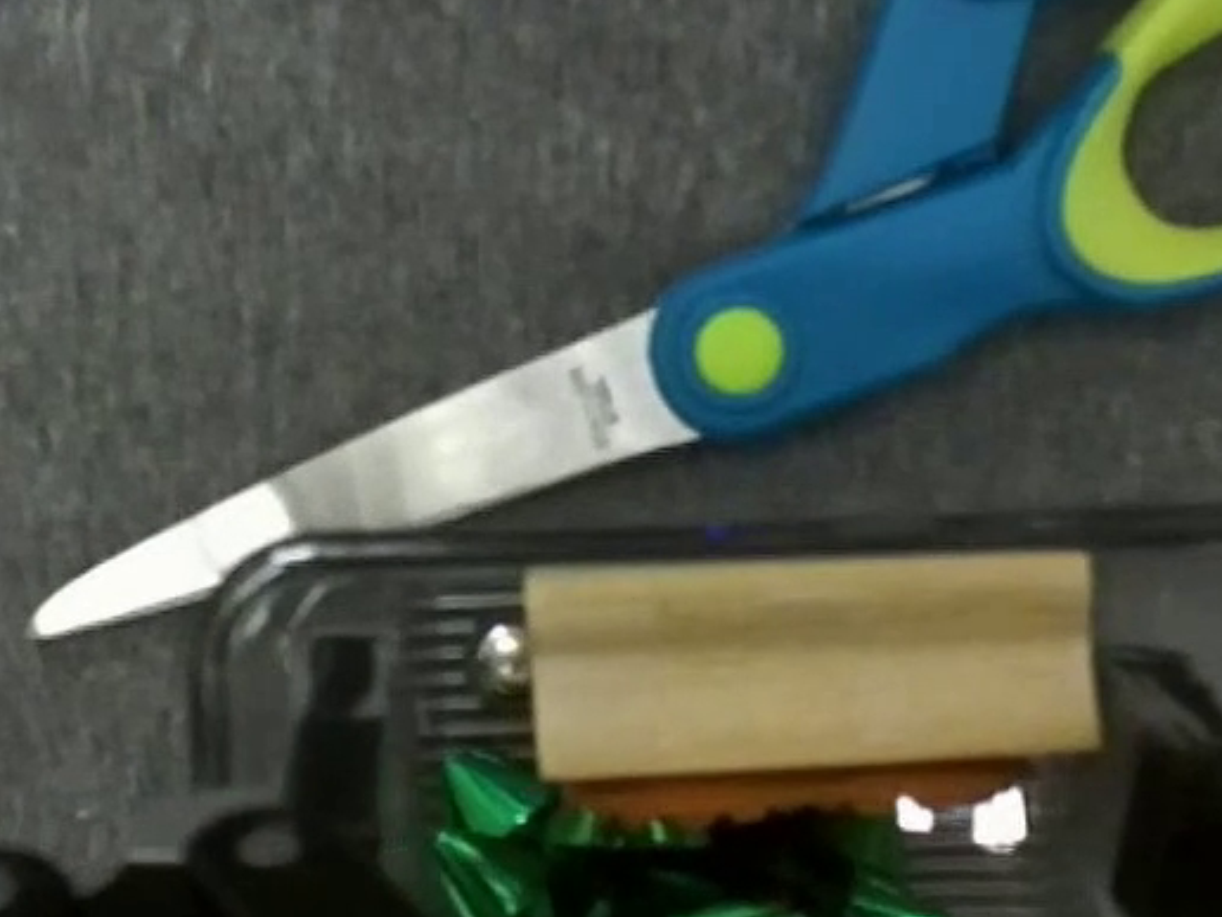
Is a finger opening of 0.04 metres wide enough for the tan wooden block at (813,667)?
yep
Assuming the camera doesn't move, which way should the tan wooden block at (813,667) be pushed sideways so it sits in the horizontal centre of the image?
left
